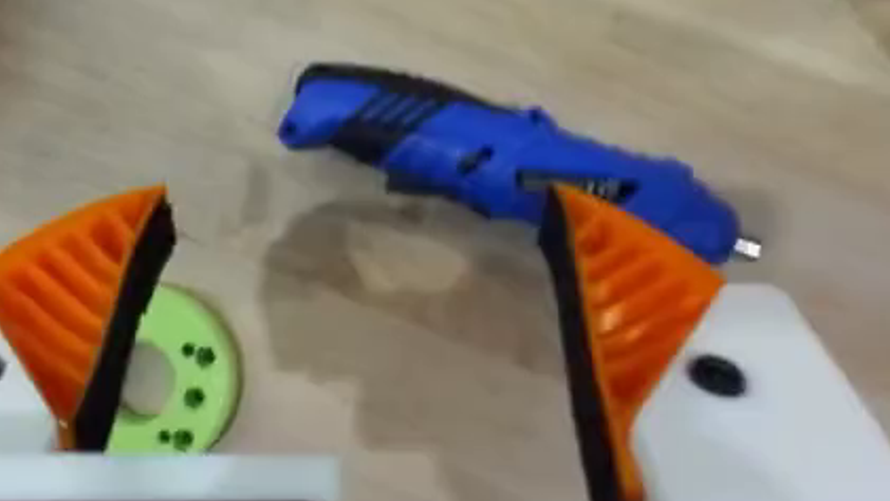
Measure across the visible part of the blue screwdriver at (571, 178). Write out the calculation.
Actual span ~ 18.7 cm
Edge pixels: (290, 102), (739, 224)
Span in the image = sqrt((739 - 290)**2 + (224 - 102)**2) = 465 px
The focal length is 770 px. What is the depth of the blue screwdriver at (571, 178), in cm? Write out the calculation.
Depth = focal length * actual span / span in the image = 770 * 18.7 / 465 = 31.0 cm
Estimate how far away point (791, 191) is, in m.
0.361
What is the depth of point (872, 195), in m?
0.358
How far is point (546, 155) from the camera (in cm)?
30.9
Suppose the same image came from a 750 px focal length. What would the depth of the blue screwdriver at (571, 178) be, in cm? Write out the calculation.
Depth = focal length * actual span / span in the image = 750 * 18.7 / 465 = 30.2 cm
